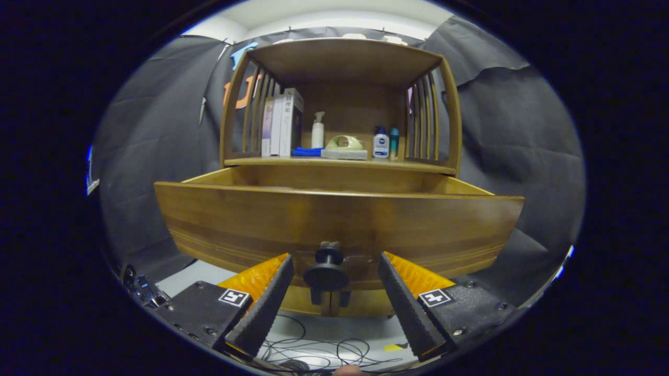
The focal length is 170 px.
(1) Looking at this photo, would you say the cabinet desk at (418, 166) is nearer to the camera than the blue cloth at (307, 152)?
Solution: Yes.
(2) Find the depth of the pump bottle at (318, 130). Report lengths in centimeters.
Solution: 58
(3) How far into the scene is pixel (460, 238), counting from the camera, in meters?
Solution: 0.14
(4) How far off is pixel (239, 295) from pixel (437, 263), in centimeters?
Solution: 19
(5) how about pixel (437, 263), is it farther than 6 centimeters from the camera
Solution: Yes.
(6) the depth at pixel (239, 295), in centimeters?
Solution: 6
